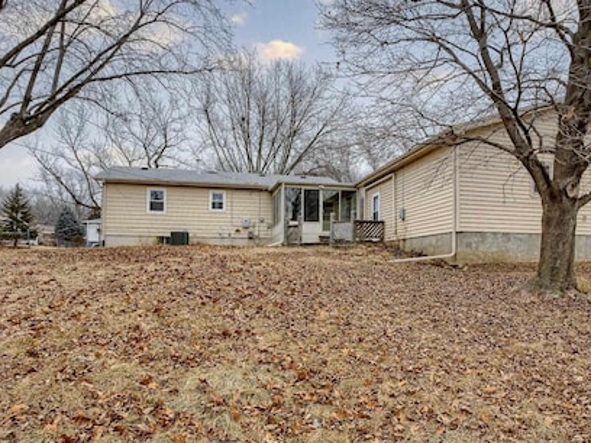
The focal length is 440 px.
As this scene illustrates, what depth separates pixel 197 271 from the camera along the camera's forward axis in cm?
796

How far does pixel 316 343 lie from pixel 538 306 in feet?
13.0

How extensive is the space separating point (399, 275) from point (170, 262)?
463 centimetres

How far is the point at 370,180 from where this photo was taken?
1696cm

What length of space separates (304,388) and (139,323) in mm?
2271

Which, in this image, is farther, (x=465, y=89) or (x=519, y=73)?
(x=465, y=89)

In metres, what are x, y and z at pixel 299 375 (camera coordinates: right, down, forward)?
(0.04, 1.47, 4.24)

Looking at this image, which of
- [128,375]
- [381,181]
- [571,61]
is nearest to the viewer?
[128,375]

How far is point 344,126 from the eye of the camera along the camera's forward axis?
914 centimetres

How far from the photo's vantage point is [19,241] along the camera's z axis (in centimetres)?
2548

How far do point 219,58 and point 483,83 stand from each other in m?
7.95

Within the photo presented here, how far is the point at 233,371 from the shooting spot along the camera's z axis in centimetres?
428

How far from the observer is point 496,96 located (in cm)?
711

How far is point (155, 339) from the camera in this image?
489 centimetres

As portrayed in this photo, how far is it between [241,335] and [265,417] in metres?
1.58

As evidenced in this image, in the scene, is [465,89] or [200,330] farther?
[465,89]

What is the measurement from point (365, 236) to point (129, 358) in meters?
12.0

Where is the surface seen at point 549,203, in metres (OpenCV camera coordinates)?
(4.51, -0.32, 7.54)

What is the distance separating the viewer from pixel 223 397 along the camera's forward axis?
12.6ft

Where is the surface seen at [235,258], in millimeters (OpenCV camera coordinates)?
(-1317, 832, 10084)

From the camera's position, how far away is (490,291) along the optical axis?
771cm

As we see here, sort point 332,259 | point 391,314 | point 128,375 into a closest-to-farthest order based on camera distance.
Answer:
1. point 128,375
2. point 391,314
3. point 332,259

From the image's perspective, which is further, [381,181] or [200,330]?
[381,181]
